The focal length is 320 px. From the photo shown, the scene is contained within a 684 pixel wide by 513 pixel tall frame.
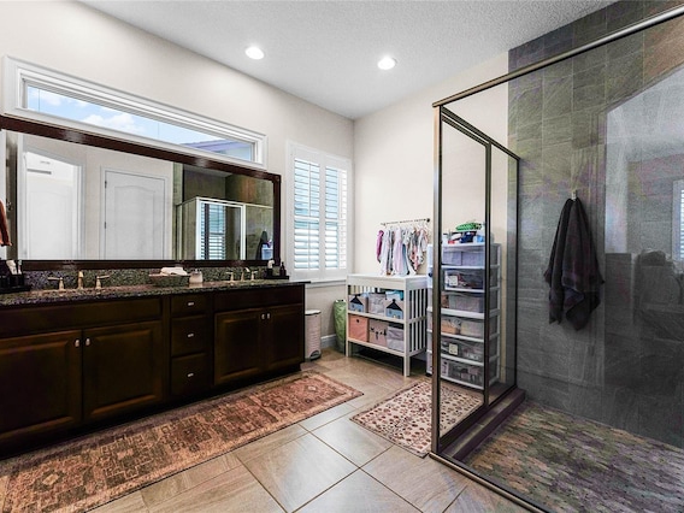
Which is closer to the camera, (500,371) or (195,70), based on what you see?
(500,371)

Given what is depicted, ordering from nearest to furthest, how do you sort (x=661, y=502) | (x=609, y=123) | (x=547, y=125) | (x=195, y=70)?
(x=661, y=502)
(x=609, y=123)
(x=547, y=125)
(x=195, y=70)

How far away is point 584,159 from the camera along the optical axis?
2.24 meters

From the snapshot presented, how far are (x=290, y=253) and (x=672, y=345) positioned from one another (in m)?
3.31

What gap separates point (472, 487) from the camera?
1.70 meters

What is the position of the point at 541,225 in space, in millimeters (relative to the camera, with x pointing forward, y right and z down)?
(2463, 1540, -236)

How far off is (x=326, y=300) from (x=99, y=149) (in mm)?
2777

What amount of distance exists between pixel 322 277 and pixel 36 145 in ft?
9.49

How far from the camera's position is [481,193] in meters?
2.63

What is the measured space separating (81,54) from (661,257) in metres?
4.24

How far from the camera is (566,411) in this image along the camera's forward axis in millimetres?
2206

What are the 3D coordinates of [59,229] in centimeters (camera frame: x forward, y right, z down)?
(242, -210, -20)

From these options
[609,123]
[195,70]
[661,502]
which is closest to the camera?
[661,502]

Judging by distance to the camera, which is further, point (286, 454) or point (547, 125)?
point (547, 125)

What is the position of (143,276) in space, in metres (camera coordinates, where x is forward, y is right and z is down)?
(2.80, -1.71, 0.17)

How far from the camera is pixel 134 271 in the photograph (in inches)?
108

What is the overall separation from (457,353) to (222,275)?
2.35m

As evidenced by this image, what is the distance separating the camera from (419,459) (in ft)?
6.33

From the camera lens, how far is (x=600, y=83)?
2.19m

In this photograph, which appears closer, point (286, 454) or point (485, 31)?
point (286, 454)

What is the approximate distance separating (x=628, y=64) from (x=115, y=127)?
149 inches

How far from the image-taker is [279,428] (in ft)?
7.35

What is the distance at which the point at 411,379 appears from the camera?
313 centimetres
